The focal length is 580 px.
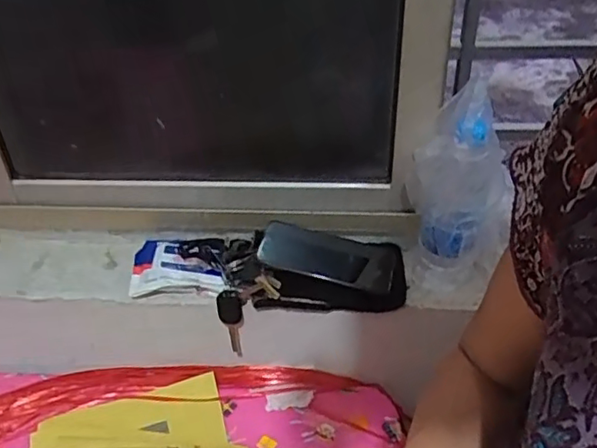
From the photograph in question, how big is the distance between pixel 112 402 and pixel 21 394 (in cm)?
12.5

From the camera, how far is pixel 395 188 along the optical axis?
0.707 metres

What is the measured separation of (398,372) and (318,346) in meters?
0.114

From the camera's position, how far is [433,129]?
2.123 ft

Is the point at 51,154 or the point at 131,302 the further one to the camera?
the point at 51,154

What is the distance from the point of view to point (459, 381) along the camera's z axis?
399mm

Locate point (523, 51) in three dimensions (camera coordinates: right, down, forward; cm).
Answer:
(27.2, -20.8, 70.2)

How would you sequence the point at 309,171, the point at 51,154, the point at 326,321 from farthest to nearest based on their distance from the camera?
the point at 309,171
the point at 51,154
the point at 326,321

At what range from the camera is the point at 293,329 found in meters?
0.721

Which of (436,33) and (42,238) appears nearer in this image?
(436,33)

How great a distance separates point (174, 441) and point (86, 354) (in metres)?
0.195

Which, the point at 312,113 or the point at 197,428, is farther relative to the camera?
the point at 312,113

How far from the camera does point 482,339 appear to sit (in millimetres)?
407

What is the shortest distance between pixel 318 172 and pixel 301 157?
58mm

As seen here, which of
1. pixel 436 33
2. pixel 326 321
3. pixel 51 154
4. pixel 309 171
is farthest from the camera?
pixel 309 171

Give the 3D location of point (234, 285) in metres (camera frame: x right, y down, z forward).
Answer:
(-0.078, 0.076, 0.710)

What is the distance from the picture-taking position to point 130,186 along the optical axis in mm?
774

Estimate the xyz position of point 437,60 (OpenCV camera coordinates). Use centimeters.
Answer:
(14.4, -16.9, 60.2)

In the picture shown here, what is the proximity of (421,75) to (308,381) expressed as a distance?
0.411 metres

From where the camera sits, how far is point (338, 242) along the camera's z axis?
0.776m

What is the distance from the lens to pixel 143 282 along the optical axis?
721 millimetres

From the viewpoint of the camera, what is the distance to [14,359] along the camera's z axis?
2.703 ft
